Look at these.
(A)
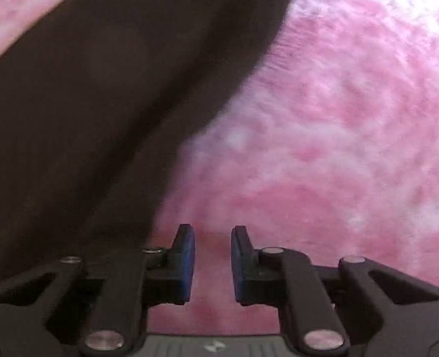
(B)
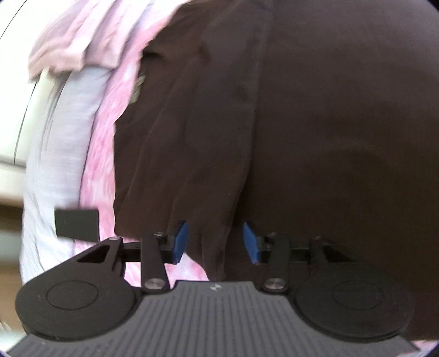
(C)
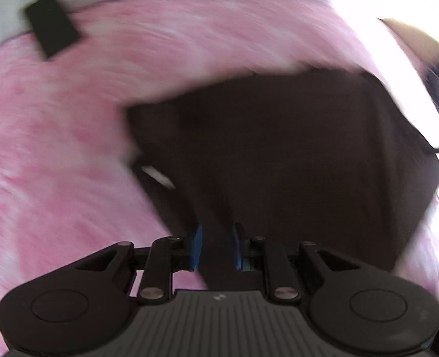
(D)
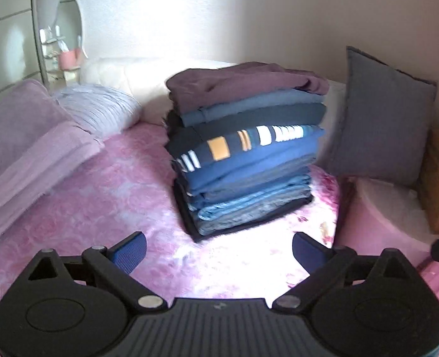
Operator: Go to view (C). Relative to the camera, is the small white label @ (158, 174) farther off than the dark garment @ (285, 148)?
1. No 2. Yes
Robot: 1
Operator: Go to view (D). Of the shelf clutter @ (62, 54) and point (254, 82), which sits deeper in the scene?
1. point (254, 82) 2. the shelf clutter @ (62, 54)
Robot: 2
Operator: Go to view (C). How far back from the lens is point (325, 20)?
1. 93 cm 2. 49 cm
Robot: 2
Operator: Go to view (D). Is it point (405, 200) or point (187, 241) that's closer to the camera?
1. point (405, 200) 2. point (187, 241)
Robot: 2
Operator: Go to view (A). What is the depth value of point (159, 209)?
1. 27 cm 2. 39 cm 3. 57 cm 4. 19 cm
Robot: 4
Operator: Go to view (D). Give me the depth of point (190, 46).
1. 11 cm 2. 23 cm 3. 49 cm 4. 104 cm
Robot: 4
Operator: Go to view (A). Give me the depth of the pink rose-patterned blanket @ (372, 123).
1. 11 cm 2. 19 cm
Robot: 2
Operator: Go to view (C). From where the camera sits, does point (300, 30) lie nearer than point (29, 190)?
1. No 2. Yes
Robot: 1
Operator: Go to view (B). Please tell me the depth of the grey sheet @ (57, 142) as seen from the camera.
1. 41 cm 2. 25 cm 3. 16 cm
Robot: 1
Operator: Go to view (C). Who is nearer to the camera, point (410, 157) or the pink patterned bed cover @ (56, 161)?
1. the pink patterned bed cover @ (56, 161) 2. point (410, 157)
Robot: 1
